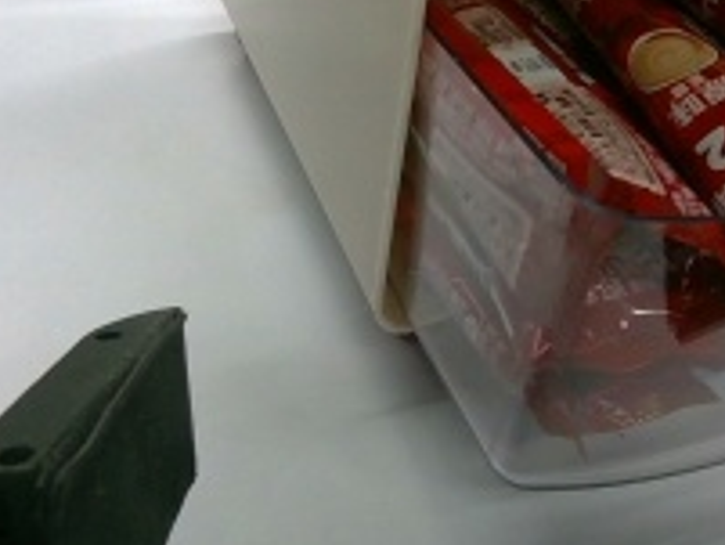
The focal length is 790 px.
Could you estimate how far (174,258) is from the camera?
191 mm

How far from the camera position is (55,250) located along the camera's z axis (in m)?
0.190

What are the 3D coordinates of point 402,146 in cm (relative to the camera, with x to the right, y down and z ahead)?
(0.6, -2.0, 12.3)

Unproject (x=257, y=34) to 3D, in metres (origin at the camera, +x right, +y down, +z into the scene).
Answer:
(-0.026, -0.059, 0.199)

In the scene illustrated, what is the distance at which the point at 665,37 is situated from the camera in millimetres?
139

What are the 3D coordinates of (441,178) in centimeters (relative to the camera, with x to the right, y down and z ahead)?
(1.3, -1.5, 12.2)

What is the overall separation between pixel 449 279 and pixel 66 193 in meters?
0.118

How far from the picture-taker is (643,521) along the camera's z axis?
0.147 m

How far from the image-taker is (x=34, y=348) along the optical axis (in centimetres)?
17.0

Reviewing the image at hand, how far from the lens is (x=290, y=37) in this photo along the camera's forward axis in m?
0.170

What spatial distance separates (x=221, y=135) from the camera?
225mm

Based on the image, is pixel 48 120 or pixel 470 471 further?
pixel 48 120

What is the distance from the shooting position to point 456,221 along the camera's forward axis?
122mm

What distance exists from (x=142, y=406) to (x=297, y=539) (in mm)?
68

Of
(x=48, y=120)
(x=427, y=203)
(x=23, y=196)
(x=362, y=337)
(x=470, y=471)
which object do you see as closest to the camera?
(x=427, y=203)

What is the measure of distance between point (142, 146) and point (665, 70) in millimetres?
142

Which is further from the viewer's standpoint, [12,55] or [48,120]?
[12,55]

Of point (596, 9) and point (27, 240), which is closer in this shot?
point (596, 9)

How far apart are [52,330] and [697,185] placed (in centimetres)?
13.4

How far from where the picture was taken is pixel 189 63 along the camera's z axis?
251 millimetres

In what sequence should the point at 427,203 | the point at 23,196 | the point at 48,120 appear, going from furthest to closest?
the point at 48,120
the point at 23,196
the point at 427,203

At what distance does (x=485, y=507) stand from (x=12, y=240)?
127 millimetres

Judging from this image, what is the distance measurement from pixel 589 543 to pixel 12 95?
0.648ft
